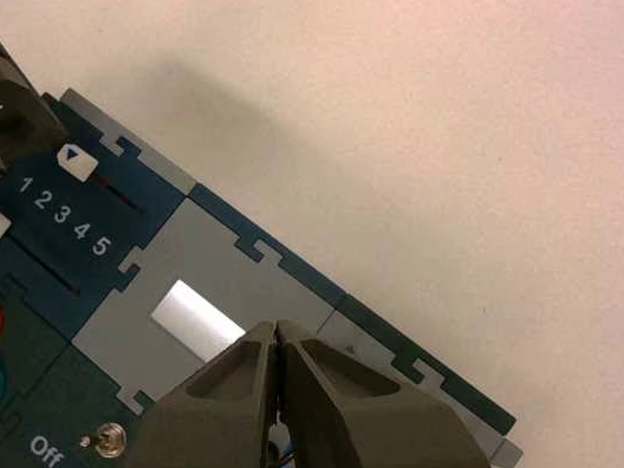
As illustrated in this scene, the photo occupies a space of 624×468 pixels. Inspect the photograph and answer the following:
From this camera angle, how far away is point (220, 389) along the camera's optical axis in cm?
9.1

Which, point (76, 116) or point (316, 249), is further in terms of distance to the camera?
point (316, 249)

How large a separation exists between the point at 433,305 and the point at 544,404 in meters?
0.089

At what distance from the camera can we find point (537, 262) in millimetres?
351

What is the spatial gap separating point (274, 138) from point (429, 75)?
12.0 centimetres

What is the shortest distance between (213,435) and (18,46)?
41.8cm

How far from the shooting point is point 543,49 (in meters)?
0.386

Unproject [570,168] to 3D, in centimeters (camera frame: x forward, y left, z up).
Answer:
(36.6, -17.2, 4.4)

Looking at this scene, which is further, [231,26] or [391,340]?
[231,26]

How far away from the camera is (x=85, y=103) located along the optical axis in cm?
27.7

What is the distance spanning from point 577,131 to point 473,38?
98 mm

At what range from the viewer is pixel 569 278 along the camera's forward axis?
0.349 metres

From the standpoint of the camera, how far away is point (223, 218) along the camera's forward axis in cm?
26.5

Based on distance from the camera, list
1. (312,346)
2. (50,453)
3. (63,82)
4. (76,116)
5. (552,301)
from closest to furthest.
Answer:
(312,346)
(50,453)
(76,116)
(552,301)
(63,82)

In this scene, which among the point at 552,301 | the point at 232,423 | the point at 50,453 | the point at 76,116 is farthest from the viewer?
the point at 552,301

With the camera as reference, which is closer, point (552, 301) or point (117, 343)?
point (117, 343)

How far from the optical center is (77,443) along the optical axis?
9.29 inches

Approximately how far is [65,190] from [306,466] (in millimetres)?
220

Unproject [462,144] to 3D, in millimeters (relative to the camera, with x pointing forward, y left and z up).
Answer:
(369, -102, 62)

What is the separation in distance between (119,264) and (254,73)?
190mm

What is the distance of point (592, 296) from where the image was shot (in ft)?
1.139

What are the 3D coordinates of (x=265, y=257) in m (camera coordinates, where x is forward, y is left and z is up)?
(0.261, 0.025, -0.012)

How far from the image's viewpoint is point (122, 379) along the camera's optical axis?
244 millimetres
